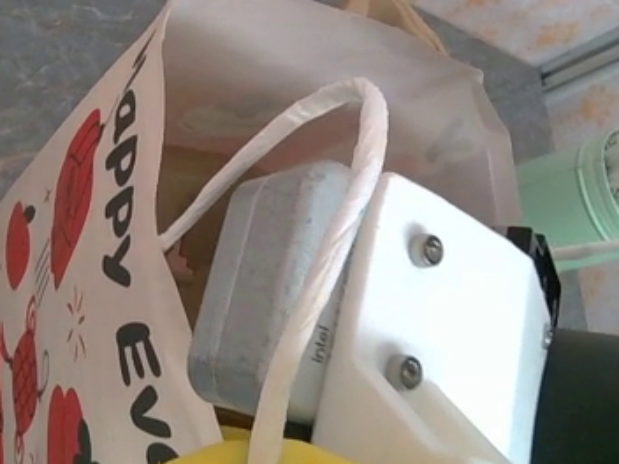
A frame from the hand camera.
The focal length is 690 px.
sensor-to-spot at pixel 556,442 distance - 14.6 centimetres
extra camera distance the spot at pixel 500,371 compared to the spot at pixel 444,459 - 2.9 centimetres
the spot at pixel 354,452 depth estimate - 9.8 centimetres
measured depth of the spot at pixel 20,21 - 41.8 centimetres
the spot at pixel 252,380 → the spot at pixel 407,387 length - 2.3 centimetres
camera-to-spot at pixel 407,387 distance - 10.4 centimetres
